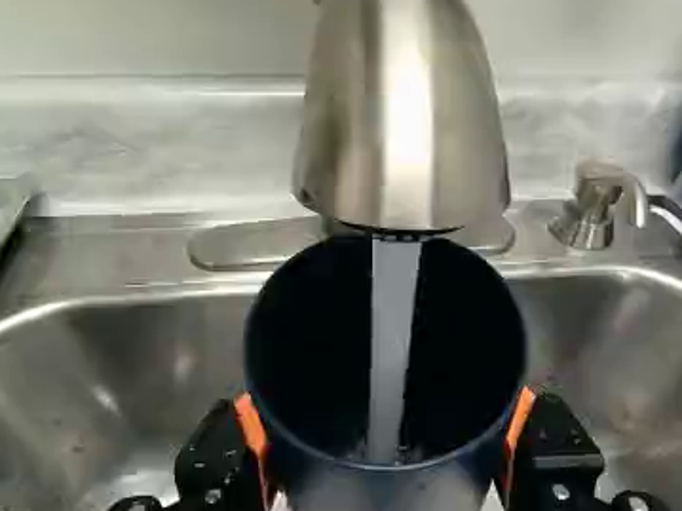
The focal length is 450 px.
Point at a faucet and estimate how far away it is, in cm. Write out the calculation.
Location: (586, 221)
Endpoints: (585, 249), (623, 171)
Apparent span = sqrt((623 - 585)**2 + (249 - 171)**2) = 87 px
Actual span ~ 6.7 cm
Depth = focal length * actual span / apparent span = 450 * 6.7 / 87 = 34.7 cm
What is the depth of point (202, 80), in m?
0.363
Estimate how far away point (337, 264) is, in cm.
14.2
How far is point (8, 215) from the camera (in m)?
0.348
